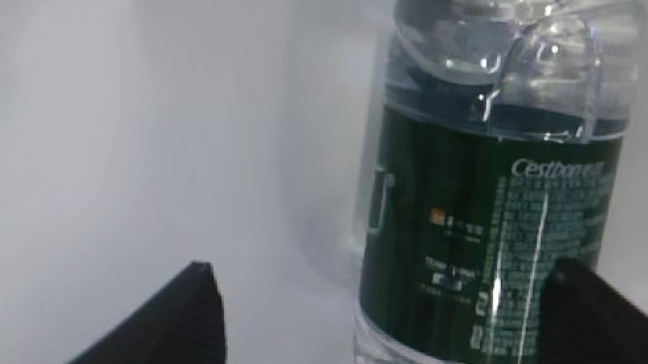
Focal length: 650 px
Q1. is the bottle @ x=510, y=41 more right than the gripper fingers
A1. Yes.

Q2. is the green label more right than the gripper fingers
A2. Yes.

Q3. What vertical offset, in the gripper frame, lies between the bottle and the gripper's approach axis? Answer in cm. A rough figure will do.
A3. Jog 4 centimetres up.

Q4. How deep is the bottle relative to the fingertips, in the gripper's pointing direction? Answer in cm. A rough figure will do.
A4. Still 3 centimetres.

